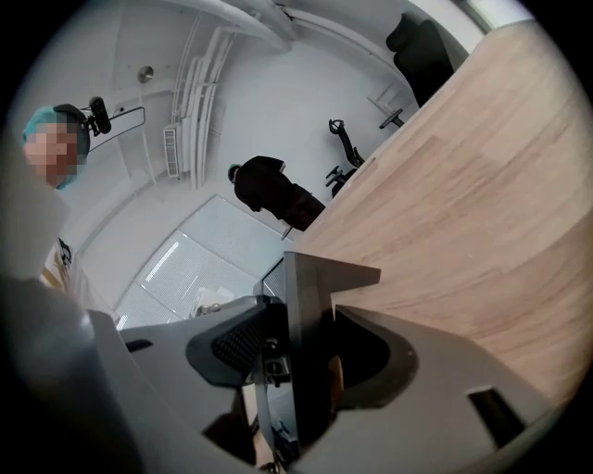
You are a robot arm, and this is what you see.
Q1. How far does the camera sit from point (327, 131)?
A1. Approximately 158.6 cm.

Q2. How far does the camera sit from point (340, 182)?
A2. Approximately 144.2 cm.

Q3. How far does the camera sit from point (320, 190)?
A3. Approximately 218.6 cm.

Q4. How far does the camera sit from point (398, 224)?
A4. Approximately 15.5 cm.

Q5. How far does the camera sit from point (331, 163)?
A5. Approximately 185.4 cm.

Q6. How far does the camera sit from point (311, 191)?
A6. Approximately 224.3 cm.

